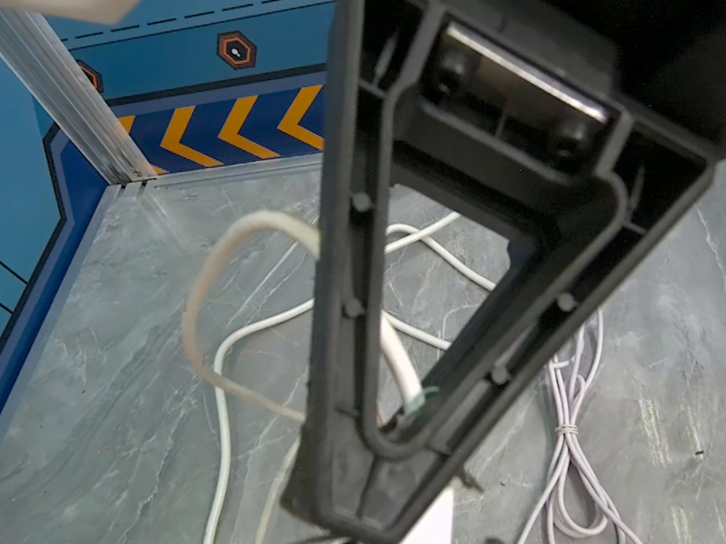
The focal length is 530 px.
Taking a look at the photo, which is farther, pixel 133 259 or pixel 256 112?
pixel 256 112

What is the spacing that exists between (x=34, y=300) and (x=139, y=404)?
210mm

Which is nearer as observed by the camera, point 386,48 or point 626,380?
point 386,48

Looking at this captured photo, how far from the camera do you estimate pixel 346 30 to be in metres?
0.07

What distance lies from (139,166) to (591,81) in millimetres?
761

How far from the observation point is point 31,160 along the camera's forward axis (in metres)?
0.64

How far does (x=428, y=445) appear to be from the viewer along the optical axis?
0.275ft

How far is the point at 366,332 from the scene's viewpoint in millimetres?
84

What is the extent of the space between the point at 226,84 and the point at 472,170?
626 mm

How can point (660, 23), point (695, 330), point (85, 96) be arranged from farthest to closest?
point (85, 96) > point (695, 330) > point (660, 23)

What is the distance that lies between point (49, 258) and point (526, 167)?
680mm

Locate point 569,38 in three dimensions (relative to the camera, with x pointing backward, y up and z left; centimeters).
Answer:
(-7.6, 3.3, -3.1)

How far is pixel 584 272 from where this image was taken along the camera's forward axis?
8.5 centimetres

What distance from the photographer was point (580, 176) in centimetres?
8.2

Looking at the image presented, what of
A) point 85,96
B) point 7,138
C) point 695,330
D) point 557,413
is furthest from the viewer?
point 85,96

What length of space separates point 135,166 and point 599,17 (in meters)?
0.76

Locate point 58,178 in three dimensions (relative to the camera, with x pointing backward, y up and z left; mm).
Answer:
(-676, 105, 357)

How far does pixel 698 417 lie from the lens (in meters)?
0.36

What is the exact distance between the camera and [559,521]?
0.35 meters

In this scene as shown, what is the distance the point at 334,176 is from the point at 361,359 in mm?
27

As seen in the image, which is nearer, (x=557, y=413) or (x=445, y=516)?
(x=445, y=516)

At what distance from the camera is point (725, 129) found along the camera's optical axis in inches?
2.94

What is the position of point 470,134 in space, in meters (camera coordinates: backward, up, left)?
(-0.084, 0.021, -0.018)
